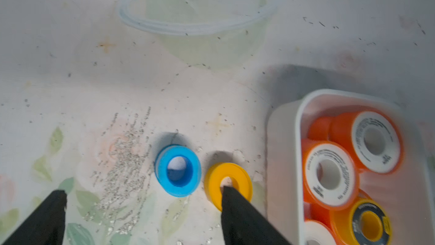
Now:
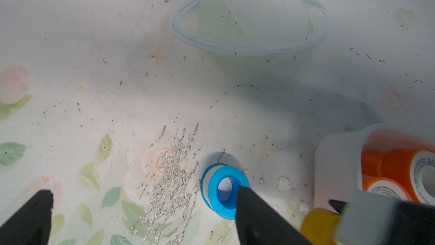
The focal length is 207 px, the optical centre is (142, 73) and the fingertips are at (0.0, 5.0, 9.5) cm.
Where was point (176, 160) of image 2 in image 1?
[129, 145]
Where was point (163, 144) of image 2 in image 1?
[115, 131]
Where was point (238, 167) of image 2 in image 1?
[190, 146]
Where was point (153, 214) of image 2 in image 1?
[108, 199]
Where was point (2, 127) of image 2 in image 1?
out of view
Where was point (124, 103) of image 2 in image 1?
[73, 95]
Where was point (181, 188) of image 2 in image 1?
[135, 171]
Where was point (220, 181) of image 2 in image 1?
[170, 160]
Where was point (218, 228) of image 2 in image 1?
[173, 206]
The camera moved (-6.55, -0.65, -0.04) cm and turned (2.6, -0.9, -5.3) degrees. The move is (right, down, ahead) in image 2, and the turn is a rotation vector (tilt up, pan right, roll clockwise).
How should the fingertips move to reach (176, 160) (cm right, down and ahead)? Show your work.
Match in image 1: (129, 145)
Lens distortion: small
With the camera's turn undone = (129, 145) rotated by (-2.6, 0.9, 5.3) degrees = (125, 154)
Shift in x = 125 - 176 = -51 px
Pixels from centre = 125 - 142 = -17 px
Depth = (focal length · move right - pixels from centre · move ahead) / shift = (207 · (-6.55) - (-17) · (-0.04)) / (-51) = (-1355.85 - 0.68) / (-51) = -1356.53 / (-51) = 26.6 cm
Right of the camera ≈ 4.4 cm
Down from the camera ≈ 10.4 cm
From the fingertips = (right, down, depth) - fingertips = (4.4, 10.4, 26.6) - (0.0, 5.0, 9.5) = (4.4, 5.4, 17.1) cm
Between the fingers? no
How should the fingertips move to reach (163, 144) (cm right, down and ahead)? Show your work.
Match in image 1: (115, 131)
Lens distortion: small
With the camera's turn undone = (115, 131) rotated by (-2.6, 0.9, 5.3) degrees = (112, 138)
Shift in x = 112 - 163 = -51 px
Pixels from centre = 112 - 142 = -30 px
Depth = (focal length · move right - pixels from centre · move ahead) / shift = (207 · (-6.55) - (-30) · (-0.04)) / (-51) = (-1355.85 - 1.2) / (-51) = -1357.05 / (-51) = 26.6 cm
Right of the camera ≈ 2.6 cm
Down from the camera ≈ 8.5 cm
From the fingertips = (right, down, depth) - fingertips = (2.6, 8.5, 26.6) - (0.0, 5.0, 9.5) = (2.6, 3.5, 17.1) cm
Between the fingers? no
